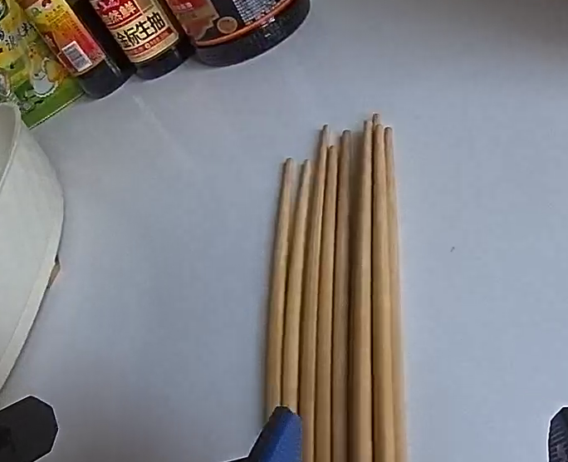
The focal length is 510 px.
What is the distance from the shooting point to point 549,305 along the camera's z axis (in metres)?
0.183

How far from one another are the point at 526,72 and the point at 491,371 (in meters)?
0.180

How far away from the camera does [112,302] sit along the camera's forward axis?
299 millimetres

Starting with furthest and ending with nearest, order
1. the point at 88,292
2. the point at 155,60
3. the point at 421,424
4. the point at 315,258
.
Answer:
the point at 155,60, the point at 88,292, the point at 315,258, the point at 421,424

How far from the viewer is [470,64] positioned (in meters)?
0.283

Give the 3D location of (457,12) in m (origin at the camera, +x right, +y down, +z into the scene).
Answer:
(0.110, -0.156, 0.321)

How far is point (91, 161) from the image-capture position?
410 millimetres

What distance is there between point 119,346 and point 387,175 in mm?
173

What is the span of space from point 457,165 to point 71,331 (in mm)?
248

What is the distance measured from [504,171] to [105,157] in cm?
30.8

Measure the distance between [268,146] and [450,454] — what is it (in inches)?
8.19

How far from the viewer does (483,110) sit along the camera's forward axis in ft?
0.843

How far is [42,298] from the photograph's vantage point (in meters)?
0.339

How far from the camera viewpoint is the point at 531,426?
0.161 metres

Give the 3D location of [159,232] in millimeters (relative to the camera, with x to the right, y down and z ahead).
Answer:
(-78, -1, 313)

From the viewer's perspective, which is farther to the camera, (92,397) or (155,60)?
(155,60)

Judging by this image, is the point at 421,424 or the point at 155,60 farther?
the point at 155,60

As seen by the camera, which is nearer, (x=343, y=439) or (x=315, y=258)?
(x=343, y=439)

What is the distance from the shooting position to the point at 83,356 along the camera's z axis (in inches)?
11.27

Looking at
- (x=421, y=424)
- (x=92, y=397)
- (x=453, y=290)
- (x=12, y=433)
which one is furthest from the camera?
(x=92, y=397)

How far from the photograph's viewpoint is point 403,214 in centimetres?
24.0

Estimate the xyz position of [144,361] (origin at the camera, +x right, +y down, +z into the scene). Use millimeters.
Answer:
(-77, 66, 261)

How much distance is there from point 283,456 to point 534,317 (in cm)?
12.8
